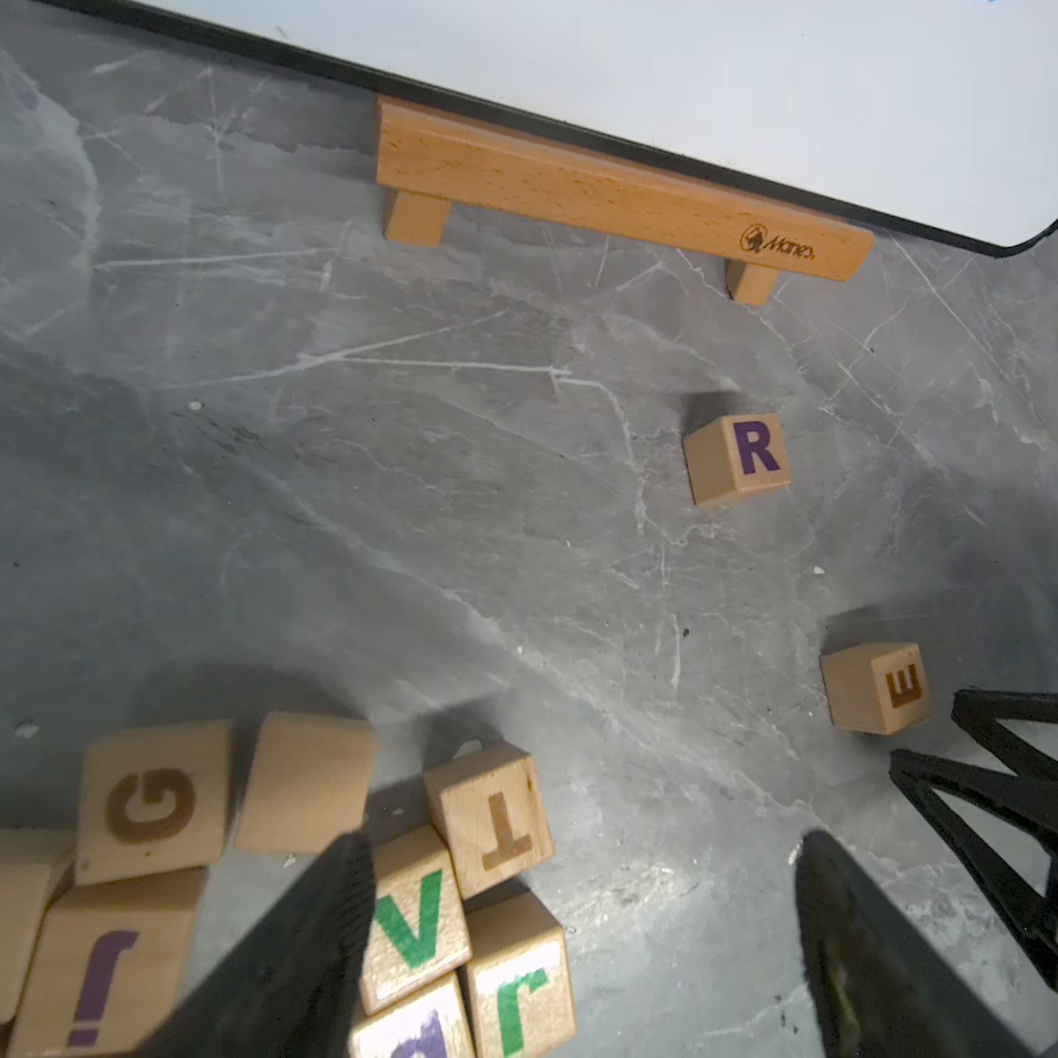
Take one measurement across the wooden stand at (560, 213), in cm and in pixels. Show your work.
Actual size: about 15.0 cm
Endpoints: (377, 166), (779, 271)
Size in the image = sqrt((779 - 377)^2 + (271 - 166)^2) = 415 px
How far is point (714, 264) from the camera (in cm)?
29.0
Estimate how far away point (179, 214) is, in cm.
19.6
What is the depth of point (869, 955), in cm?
7.6
